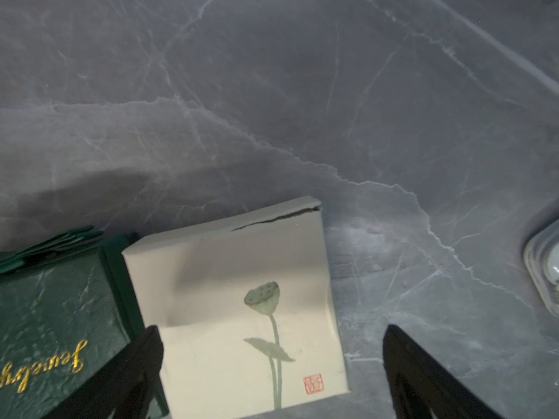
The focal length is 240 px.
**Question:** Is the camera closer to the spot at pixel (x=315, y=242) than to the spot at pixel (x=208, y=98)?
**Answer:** yes

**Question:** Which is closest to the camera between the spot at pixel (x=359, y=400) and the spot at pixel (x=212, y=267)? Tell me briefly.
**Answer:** The spot at pixel (x=212, y=267) is closer.

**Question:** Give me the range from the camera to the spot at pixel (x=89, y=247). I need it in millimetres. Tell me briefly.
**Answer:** Depth: 102 mm.

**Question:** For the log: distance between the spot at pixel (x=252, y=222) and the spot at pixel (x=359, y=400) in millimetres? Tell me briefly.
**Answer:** Best guess: 148 mm.

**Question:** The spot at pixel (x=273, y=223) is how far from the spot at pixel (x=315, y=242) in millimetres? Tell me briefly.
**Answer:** It's about 20 mm.

